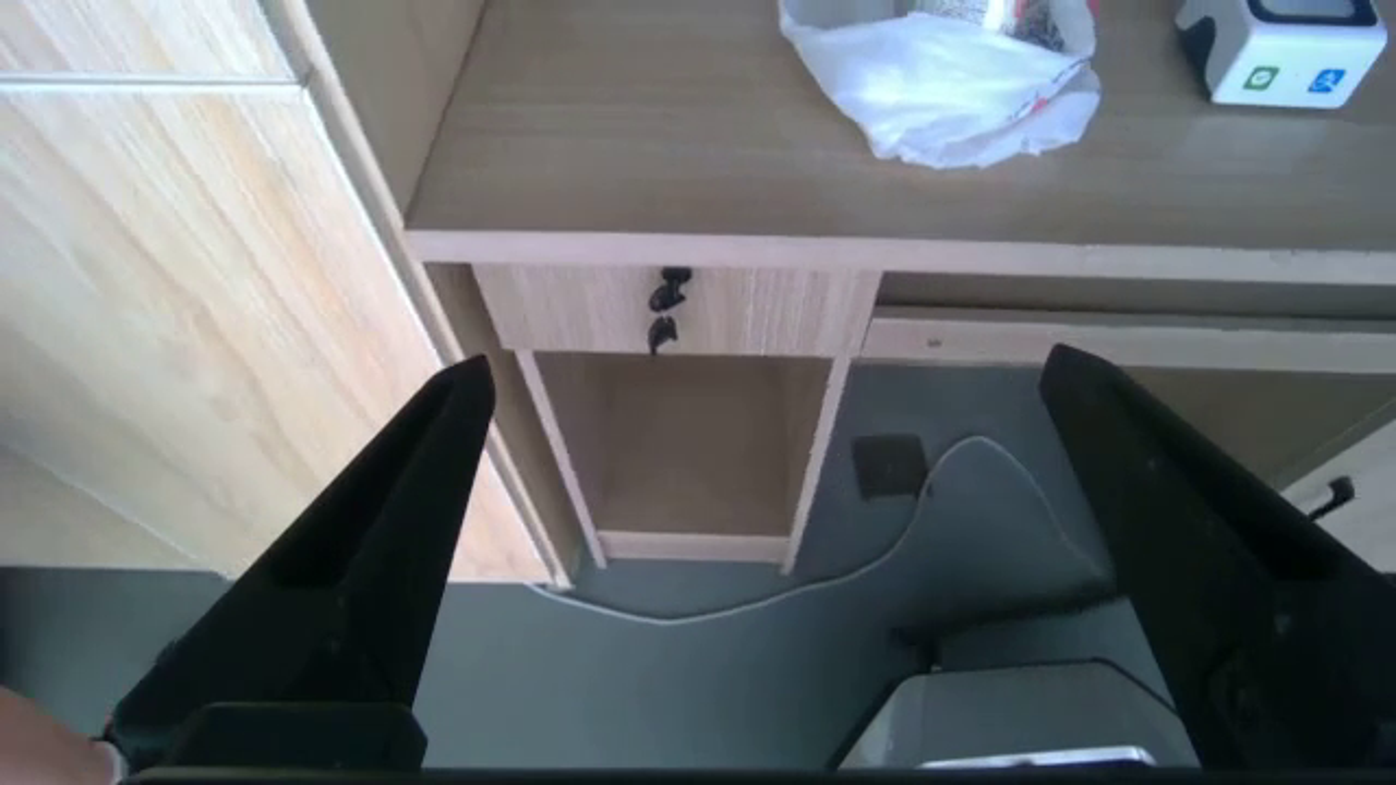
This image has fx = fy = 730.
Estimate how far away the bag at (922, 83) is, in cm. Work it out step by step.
Actual span ≈ 19.2 cm
Endpoints: (819, 83), (1098, 83)
Span in pixels = 1098 − 819 = 279 px
Distance = focal length × actual span / span in pixels = 730 × 19.2 / 279 = 50.2 cm
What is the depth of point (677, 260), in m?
0.49
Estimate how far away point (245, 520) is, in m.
0.85
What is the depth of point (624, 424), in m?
1.10
